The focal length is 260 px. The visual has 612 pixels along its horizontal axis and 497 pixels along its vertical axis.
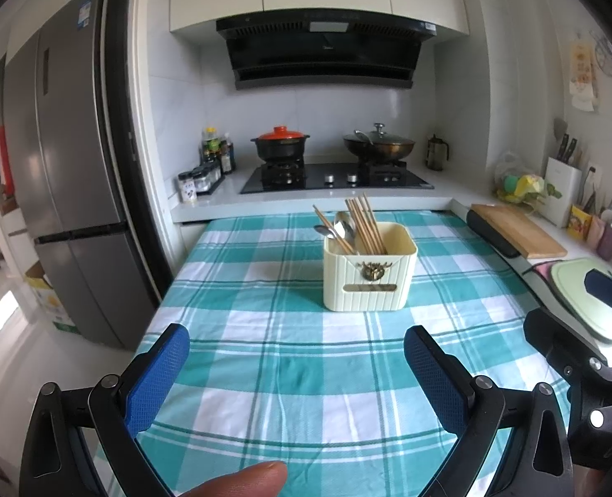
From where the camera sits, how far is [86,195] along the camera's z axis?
2.330 feet

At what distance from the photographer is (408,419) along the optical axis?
0.897 feet

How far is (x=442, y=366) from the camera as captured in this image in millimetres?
76

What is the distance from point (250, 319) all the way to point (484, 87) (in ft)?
3.975

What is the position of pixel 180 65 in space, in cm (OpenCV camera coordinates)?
(-52.6, -79.2, 79.9)

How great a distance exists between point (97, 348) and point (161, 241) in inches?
43.91

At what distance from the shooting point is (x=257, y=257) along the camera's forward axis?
2.114ft

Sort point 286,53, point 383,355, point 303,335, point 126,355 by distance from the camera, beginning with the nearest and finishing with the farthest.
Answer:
point 383,355
point 303,335
point 286,53
point 126,355

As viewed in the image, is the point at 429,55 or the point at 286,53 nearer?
the point at 286,53

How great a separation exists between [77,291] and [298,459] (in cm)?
140.7

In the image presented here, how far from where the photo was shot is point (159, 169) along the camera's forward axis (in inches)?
29.14

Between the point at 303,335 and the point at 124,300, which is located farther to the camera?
the point at 124,300

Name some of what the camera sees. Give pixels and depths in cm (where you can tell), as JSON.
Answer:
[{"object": "cream ribbed utensil holder", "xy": [370, 266], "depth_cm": 41.1}, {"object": "grey refrigerator", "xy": [73, 195]}]

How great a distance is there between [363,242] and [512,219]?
1.884 feet

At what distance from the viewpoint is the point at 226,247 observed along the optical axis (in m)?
0.692

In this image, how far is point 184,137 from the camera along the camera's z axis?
932 millimetres

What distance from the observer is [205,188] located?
940 millimetres

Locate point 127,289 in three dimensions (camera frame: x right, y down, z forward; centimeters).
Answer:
(-78.5, 18.0, 92.8)
